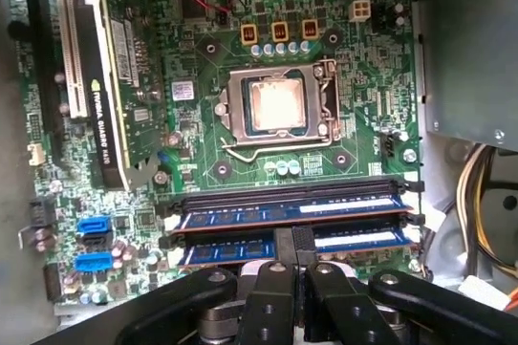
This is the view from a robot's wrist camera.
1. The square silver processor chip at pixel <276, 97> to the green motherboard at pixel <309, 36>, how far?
approx. 4.1 centimetres
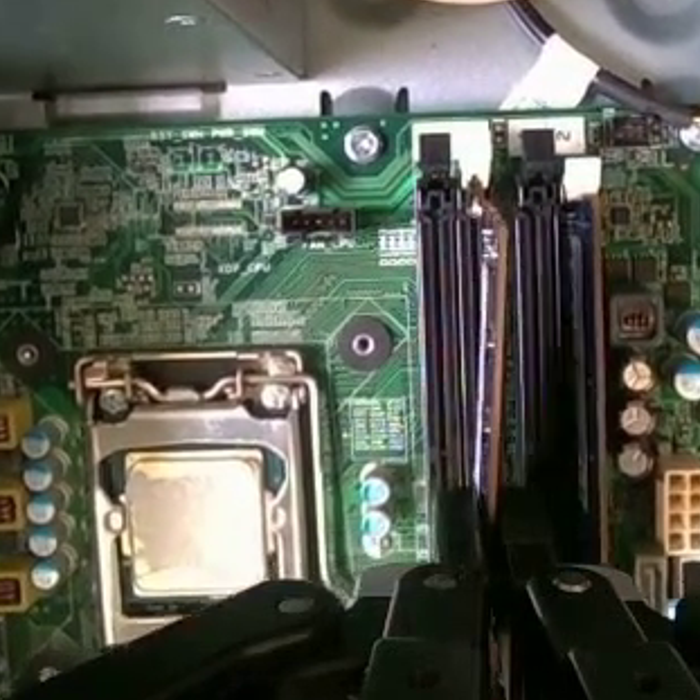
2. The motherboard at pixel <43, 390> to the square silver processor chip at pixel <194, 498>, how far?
approx. 4.2 centimetres
